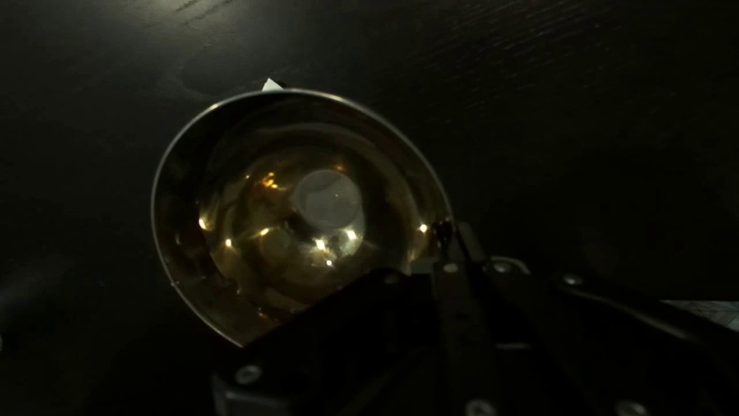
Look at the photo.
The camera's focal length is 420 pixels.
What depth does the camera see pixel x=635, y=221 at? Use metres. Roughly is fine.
Maybe 0.32 metres.
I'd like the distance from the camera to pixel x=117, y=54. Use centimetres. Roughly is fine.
Maybe 35 centimetres.
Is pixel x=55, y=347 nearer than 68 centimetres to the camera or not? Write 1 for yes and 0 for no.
1
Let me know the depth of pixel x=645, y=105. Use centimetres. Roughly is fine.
29 centimetres or so.
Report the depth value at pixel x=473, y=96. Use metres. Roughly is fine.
Its depth is about 0.31 metres.
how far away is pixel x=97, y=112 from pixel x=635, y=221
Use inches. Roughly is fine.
It comes to 18 inches.
